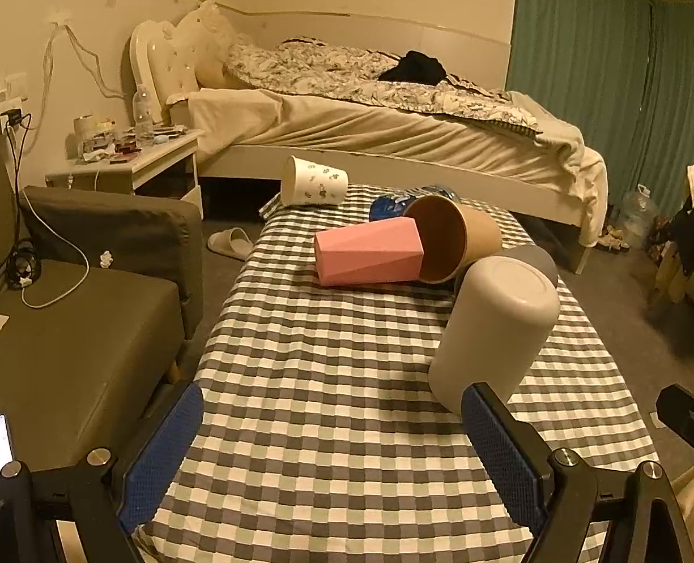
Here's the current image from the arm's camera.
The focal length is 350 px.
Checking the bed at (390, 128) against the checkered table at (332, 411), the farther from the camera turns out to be the bed.
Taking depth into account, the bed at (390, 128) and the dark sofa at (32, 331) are 127.5 centimeters apart.
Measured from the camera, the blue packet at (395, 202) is 37.4 centimeters away.
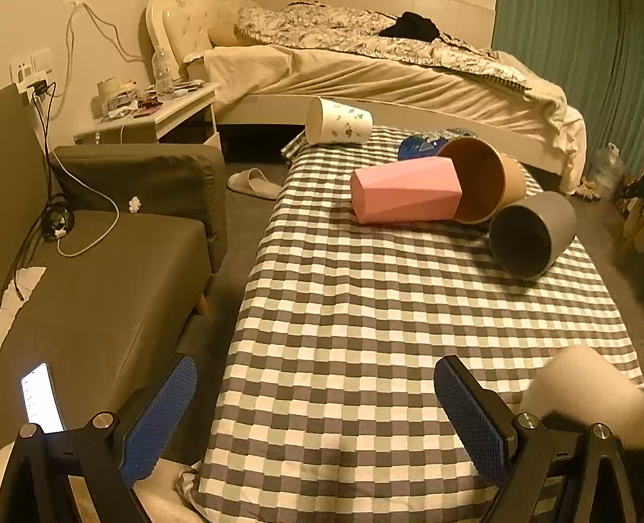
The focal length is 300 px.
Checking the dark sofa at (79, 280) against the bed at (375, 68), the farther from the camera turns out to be the bed.
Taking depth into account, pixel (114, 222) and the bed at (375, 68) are 108.1 centimeters apart.
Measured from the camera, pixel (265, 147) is 148.9 centimeters away.
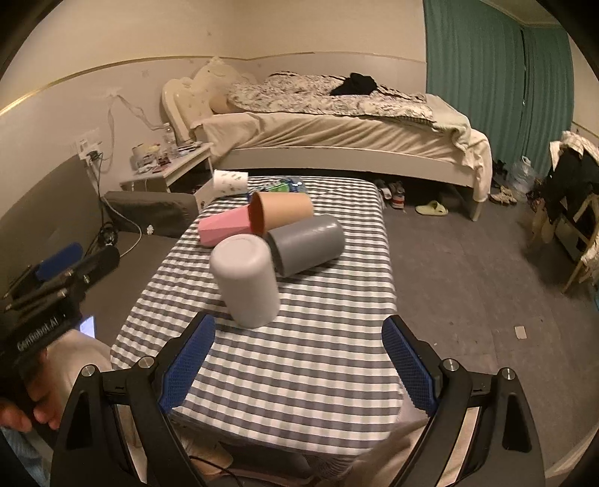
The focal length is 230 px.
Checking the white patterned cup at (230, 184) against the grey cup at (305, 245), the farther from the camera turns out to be the white patterned cup.
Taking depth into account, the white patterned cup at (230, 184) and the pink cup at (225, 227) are 18.5 centimeters apart.
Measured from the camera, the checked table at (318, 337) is 26.5 centimeters away.
